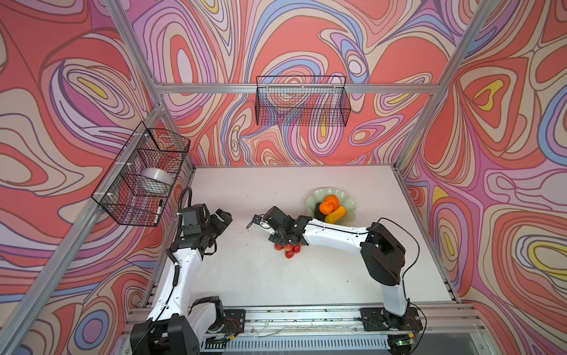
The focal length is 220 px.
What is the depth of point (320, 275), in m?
0.854
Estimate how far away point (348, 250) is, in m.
0.551
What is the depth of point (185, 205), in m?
1.073
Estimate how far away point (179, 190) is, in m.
1.161
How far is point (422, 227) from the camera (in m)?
1.031
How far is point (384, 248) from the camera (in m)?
0.539
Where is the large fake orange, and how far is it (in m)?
(333, 199), 1.025 m
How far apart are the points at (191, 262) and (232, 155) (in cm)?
79.8
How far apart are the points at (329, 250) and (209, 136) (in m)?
0.820
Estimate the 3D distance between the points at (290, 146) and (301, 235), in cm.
67.5
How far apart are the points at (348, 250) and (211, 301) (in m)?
0.434
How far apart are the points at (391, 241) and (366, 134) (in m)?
0.763
